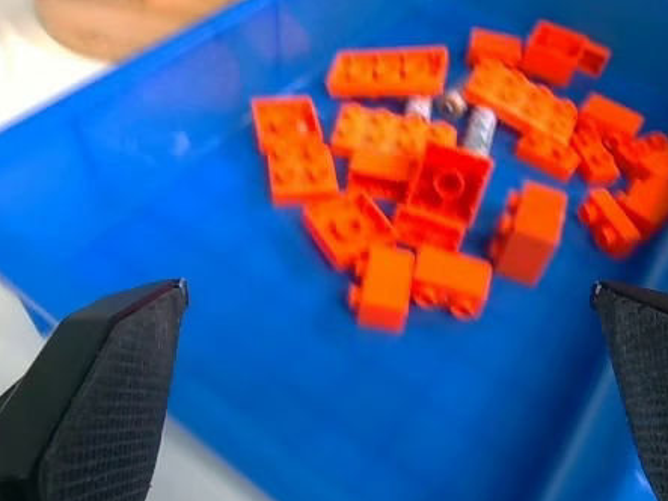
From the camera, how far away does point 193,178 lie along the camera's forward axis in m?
0.277

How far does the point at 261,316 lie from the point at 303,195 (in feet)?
0.204

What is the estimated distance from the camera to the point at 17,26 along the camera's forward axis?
0.356 metres

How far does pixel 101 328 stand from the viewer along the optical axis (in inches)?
2.92

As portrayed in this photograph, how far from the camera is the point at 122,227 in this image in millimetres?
256

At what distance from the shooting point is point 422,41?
372mm

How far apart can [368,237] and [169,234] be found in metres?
0.086

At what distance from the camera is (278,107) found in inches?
11.65

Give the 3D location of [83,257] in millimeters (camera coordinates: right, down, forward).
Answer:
(-104, 3, 245)

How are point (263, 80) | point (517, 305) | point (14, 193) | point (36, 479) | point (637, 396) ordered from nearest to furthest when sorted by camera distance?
1. point (36, 479)
2. point (637, 396)
3. point (14, 193)
4. point (517, 305)
5. point (263, 80)

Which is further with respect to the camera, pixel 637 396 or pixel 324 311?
pixel 324 311

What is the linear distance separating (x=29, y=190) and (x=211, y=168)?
0.281 feet

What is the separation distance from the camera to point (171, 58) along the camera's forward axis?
244 mm

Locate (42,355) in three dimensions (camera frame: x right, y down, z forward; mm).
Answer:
(-35, 13, 70)

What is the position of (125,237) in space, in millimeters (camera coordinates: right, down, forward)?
(-89, -5, 253)

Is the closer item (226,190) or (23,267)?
(23,267)

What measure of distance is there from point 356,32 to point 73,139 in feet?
0.640

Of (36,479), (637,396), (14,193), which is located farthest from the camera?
(14,193)

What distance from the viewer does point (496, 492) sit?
198mm

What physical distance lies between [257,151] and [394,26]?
0.496 feet

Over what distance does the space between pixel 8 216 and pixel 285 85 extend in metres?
0.160

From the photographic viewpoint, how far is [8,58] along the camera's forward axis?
1.065 feet
